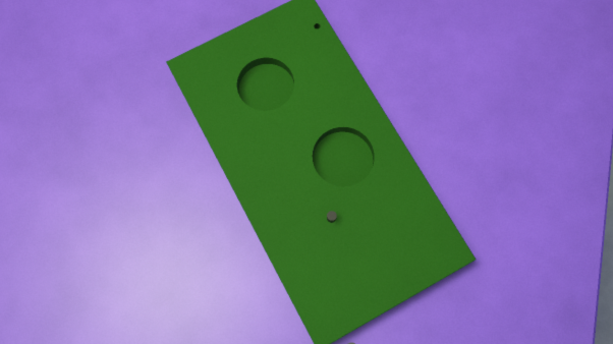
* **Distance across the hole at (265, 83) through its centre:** 3.6 centimeters
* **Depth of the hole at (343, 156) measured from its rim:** 1.0 centimeters
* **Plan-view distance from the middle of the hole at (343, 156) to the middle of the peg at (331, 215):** 3.9 centimeters
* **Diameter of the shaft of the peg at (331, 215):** 0.6 centimeters
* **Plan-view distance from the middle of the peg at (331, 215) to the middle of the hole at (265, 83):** 9.5 centimeters
